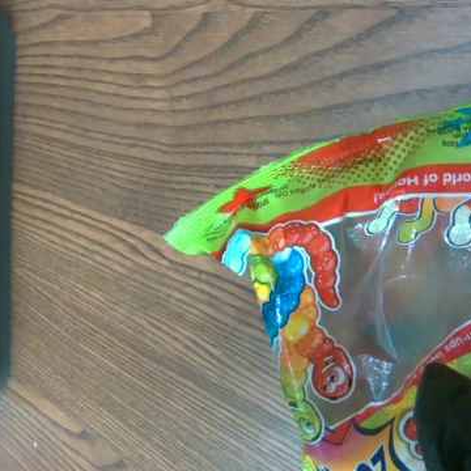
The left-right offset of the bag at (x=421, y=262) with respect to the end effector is 3 inches to the right.
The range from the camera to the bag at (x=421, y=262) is 5 inches.
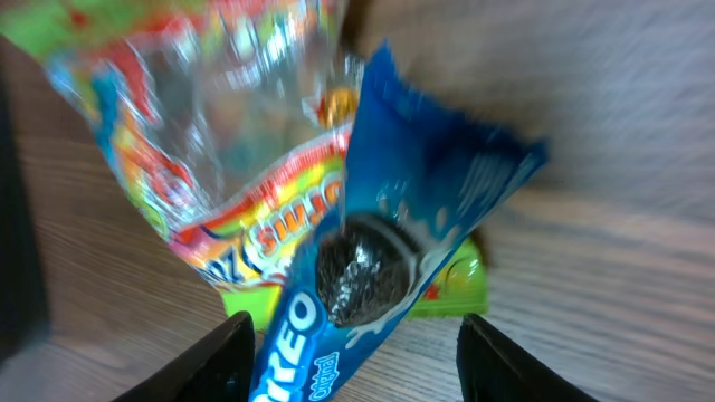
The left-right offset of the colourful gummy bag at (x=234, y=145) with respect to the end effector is 2 inches to the left.
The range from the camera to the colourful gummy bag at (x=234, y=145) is 5 inches.
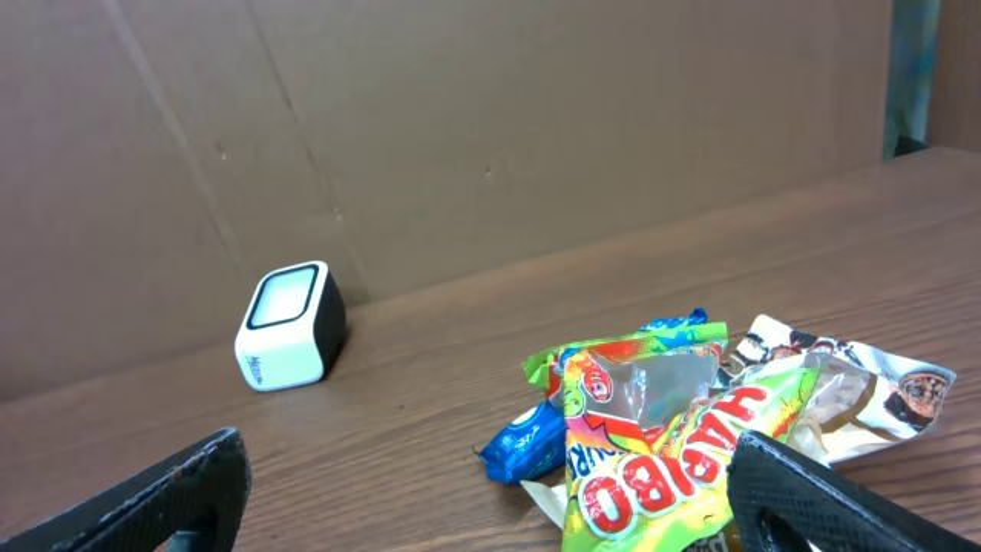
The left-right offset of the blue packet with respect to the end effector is 1 inch to the right.
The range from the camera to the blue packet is 12 inches.
